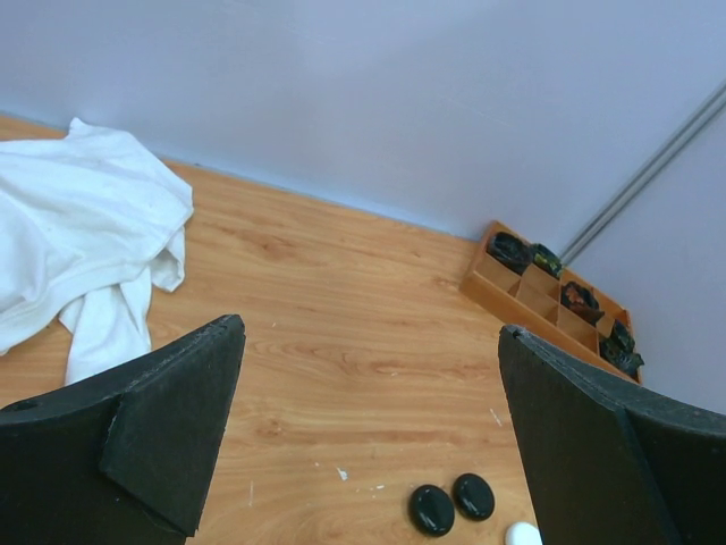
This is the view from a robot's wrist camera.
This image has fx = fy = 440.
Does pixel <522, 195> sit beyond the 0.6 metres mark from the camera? Yep
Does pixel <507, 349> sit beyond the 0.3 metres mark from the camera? Nope
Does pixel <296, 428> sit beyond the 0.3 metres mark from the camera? Yep
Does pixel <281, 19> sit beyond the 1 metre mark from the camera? Nope
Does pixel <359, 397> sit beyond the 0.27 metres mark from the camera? Yep
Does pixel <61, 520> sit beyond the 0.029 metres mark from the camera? Yep
